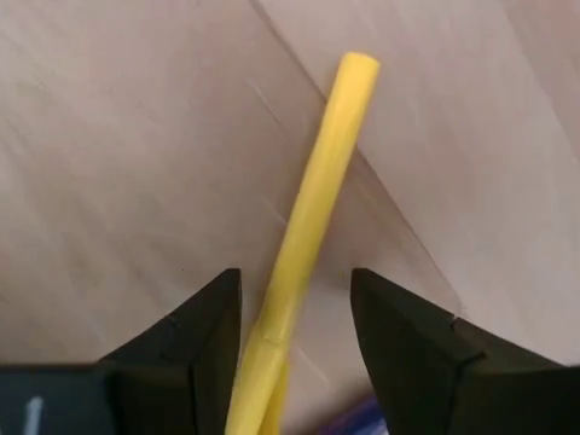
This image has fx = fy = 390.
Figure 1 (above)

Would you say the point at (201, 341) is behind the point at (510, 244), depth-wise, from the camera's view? No
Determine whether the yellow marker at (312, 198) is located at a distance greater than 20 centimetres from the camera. No
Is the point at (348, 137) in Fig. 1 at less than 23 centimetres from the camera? Yes
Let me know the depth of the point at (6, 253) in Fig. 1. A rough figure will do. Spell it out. Ten centimetres
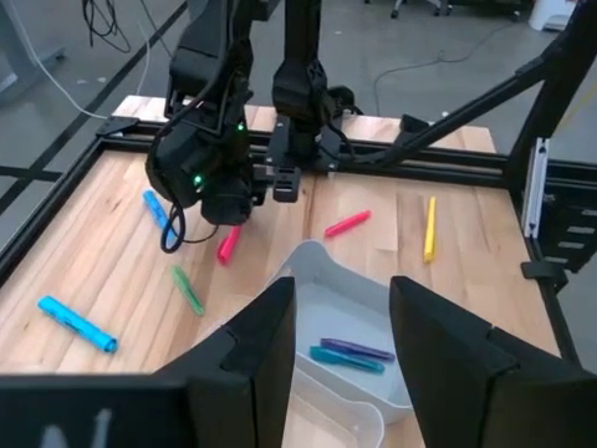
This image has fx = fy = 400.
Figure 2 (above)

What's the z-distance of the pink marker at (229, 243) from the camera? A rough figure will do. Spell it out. Fifty-eight centimetres
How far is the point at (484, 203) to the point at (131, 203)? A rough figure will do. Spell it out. Fifty-eight centimetres
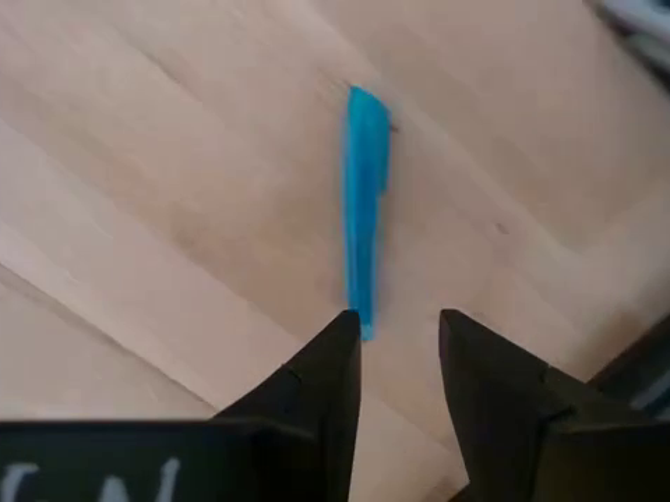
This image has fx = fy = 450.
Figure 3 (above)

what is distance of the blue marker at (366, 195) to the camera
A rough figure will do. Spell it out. Fifteen centimetres
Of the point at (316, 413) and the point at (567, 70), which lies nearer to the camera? The point at (316, 413)
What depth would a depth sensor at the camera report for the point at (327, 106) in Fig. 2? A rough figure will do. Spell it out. Sixty-four centimetres
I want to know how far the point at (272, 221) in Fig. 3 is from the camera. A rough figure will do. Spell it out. Sixteen centimetres
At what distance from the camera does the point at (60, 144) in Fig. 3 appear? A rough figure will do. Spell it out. Sixteen centimetres
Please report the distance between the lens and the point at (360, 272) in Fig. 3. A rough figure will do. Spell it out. Sixteen centimetres
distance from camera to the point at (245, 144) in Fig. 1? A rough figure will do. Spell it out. Ten centimetres
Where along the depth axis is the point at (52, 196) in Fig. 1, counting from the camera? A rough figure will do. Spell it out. Ten centimetres
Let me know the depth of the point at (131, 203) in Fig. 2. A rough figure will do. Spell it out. Sixty-five centimetres
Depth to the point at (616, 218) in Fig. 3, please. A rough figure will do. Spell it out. Sixteen centimetres
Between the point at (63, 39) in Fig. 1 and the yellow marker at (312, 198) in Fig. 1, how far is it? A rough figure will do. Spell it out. Seven centimetres
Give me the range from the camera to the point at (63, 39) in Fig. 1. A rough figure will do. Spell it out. Nine centimetres
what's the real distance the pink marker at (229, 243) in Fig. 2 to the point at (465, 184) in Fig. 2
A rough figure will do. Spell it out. Forty-one centimetres
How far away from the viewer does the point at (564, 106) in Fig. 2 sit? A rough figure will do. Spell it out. Fifty-seven centimetres
